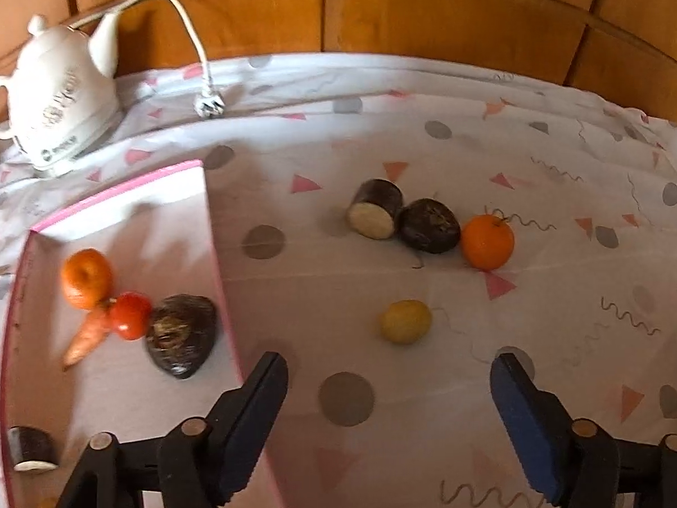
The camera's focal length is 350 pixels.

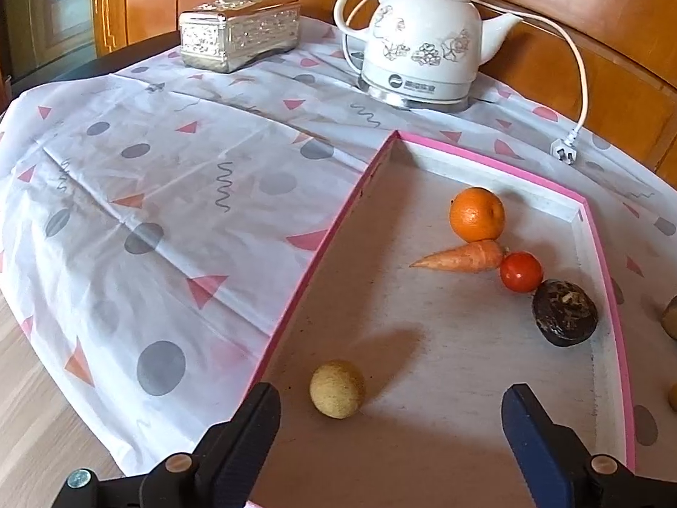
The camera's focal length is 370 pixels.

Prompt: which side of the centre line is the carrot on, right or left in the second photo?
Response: right

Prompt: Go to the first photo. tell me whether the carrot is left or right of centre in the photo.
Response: left

